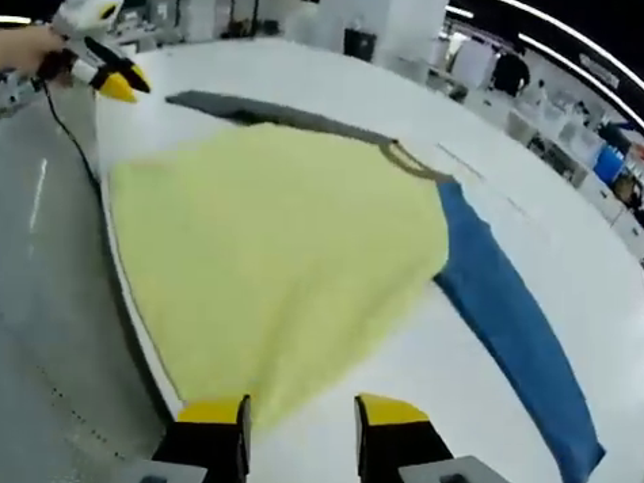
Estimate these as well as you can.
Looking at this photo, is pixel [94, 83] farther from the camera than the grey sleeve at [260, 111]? no
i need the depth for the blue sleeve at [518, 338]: The camera depth at the blue sleeve at [518, 338] is 22.7cm.
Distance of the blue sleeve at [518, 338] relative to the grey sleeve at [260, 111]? Going straight from the grey sleeve at [260, 111] to the blue sleeve at [518, 338] covers 51.8cm.
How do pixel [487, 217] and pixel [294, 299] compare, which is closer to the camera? Out of pixel [487, 217] and pixel [294, 299], closest to the camera is pixel [294, 299].
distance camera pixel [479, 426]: Pixel [479, 426] is at a depth of 16.3cm.
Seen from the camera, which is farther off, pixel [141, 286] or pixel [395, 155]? Comparing how far pixel [141, 286] and pixel [395, 155] are from the camera, the farther is pixel [395, 155].
